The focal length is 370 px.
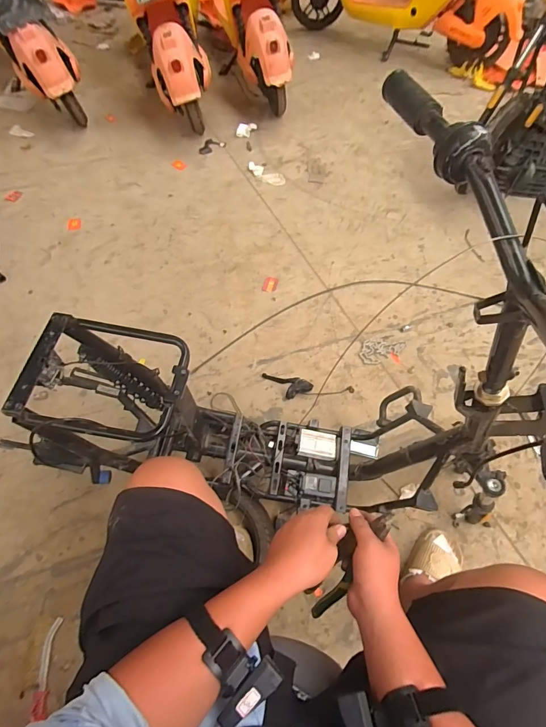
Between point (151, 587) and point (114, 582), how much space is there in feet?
0.152

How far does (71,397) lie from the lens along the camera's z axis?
1127 mm

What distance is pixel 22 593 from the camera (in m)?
0.860

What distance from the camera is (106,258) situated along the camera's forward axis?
1.530 metres

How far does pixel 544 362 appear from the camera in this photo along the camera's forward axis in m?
1.212

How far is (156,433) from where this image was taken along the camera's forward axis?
2.130ft

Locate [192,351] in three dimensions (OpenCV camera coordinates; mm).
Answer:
(-268, -38, 1266)

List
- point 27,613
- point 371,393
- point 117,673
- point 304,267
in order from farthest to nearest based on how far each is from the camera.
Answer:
point 304,267 > point 371,393 > point 27,613 > point 117,673

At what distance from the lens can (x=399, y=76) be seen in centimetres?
48.0

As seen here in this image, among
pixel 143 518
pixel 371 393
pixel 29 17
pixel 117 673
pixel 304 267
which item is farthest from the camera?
pixel 29 17

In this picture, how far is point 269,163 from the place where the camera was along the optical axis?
1869 millimetres

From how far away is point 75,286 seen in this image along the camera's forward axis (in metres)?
1.466

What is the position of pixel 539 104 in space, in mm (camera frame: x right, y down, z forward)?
(960, -931, 1360)

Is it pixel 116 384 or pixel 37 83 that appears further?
pixel 37 83

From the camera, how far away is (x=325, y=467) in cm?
98.5

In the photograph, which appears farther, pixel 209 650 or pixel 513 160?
pixel 513 160

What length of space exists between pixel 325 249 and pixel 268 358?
0.576m

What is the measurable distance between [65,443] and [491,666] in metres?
0.724

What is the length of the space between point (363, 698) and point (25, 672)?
82.1cm

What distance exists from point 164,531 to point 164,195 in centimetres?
165.0

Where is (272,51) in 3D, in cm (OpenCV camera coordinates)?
(0.0, -142.8, 180.0)

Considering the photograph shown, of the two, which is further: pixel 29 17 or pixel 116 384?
pixel 29 17

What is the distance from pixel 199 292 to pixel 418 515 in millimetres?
1060
